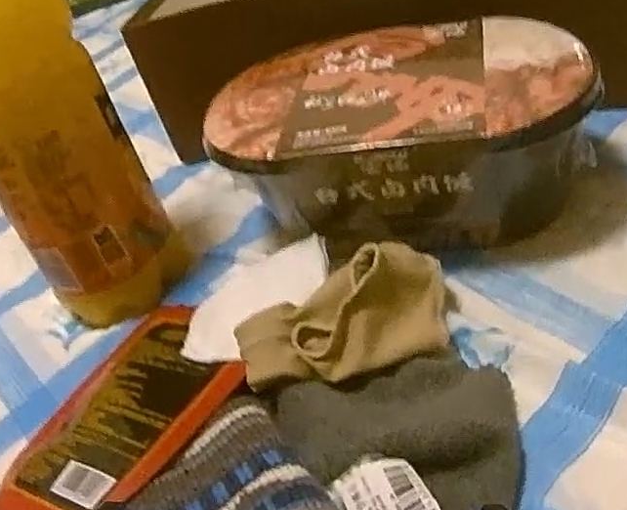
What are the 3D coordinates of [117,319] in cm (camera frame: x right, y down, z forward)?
(-11.8, 3.8, 42.8)

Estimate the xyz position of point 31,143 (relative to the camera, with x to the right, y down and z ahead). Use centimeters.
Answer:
(-14.4, -6.0, 35.6)

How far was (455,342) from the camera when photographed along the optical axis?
0.336 metres

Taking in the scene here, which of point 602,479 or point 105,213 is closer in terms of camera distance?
point 602,479

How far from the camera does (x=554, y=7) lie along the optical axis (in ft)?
1.341

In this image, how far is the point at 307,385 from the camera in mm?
324

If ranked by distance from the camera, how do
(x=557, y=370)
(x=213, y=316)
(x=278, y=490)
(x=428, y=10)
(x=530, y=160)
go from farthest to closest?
(x=428, y=10)
(x=213, y=316)
(x=530, y=160)
(x=557, y=370)
(x=278, y=490)

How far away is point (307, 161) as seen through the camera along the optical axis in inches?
13.61

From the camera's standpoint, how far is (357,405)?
0.311 m

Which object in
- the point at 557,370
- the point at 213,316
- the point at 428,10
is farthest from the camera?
the point at 428,10

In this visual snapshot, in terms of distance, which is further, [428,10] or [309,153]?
[428,10]

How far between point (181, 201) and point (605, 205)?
0.925ft

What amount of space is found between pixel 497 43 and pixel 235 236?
0.196 metres

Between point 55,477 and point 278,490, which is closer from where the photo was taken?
point 278,490

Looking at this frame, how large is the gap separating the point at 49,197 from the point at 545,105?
25.6cm

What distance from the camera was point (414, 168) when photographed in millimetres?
343

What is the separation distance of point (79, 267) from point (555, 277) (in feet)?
0.849

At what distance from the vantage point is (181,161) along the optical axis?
0.542m

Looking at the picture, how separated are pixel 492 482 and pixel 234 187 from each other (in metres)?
0.294

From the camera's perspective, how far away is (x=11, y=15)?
33.0 centimetres

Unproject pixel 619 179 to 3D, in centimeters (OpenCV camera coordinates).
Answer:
(17.5, -4.7, 39.3)

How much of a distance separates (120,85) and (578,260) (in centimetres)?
52.0

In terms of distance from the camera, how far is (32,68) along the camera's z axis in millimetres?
343
